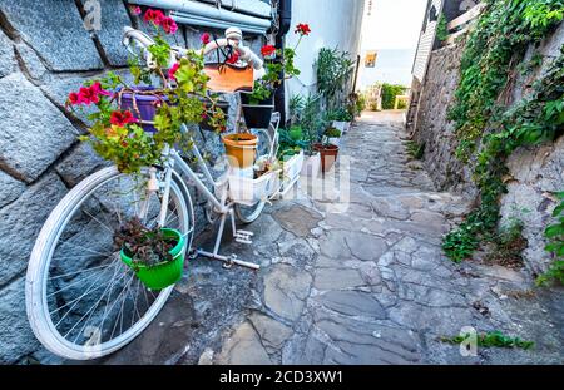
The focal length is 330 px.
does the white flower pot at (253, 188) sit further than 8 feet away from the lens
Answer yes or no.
no
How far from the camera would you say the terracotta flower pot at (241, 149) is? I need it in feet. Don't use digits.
five feet
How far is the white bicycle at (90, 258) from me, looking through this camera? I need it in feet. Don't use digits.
four feet
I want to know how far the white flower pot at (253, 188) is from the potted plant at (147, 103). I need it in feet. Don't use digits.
two feet
